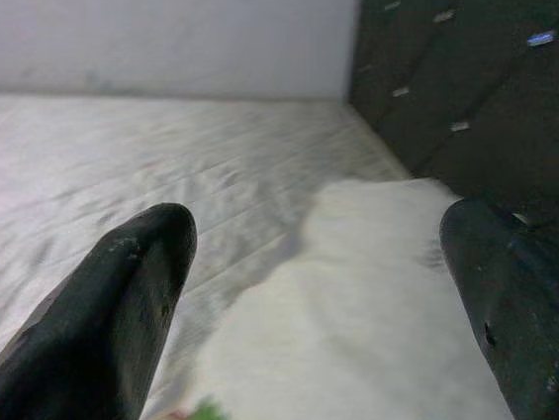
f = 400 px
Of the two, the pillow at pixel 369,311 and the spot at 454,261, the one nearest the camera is the spot at 454,261.
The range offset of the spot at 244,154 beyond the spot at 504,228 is 86.4 cm.
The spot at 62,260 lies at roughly 60.7 cm from the camera.
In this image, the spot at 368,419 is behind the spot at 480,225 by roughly 18.0 cm.
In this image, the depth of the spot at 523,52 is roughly 53.5 cm.
